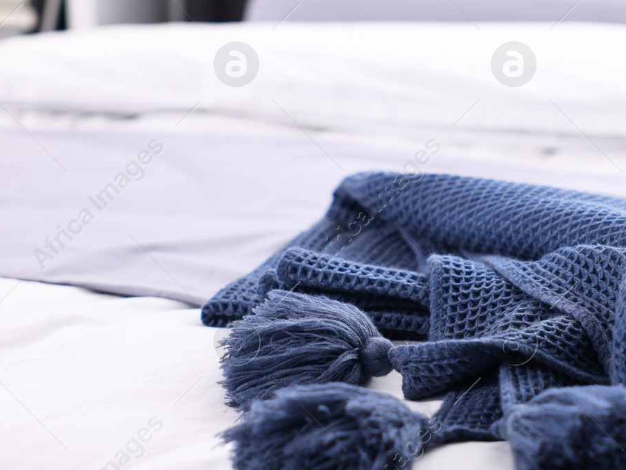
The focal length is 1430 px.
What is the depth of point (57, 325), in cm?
115.7
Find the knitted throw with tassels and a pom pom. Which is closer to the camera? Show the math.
Knitted throw with tassels: at (541, 346), depth ≈ 102.0 cm
Pom pom: at (328, 446), depth ≈ 92.0 cm
Compare the depths: 92.0 < 102.0
Closer to the camera: pom pom
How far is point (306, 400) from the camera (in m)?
0.942
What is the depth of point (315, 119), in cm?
171.5
